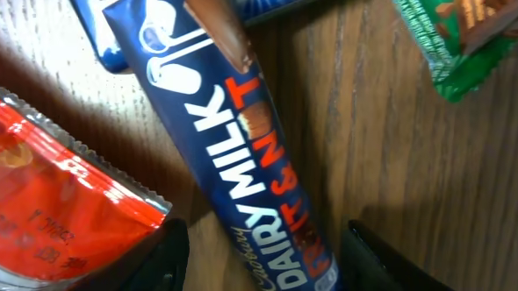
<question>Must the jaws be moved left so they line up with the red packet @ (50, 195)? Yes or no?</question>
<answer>Yes.</answer>
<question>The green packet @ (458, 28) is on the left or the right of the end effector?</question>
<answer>Right.</answer>
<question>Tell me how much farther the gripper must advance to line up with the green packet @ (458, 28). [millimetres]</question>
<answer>About 12mm.</answer>
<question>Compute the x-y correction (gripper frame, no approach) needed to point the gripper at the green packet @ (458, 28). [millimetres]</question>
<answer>55mm right, 64mm up.</answer>
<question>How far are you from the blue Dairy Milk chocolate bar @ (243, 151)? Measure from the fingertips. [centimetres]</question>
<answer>About 3.5cm.</answer>
